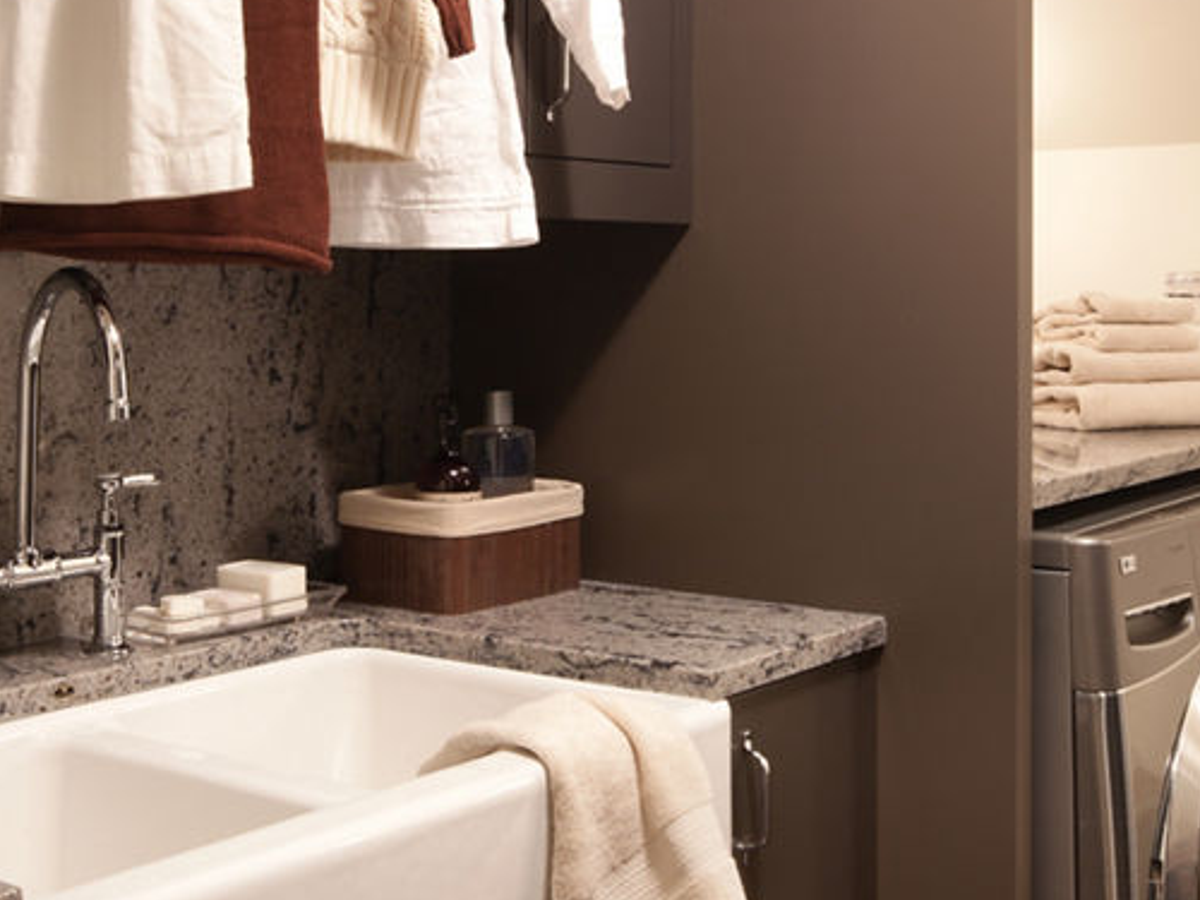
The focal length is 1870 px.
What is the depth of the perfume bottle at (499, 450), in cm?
224.0
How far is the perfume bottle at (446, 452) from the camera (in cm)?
220.1
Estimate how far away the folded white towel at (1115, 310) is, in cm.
279.9
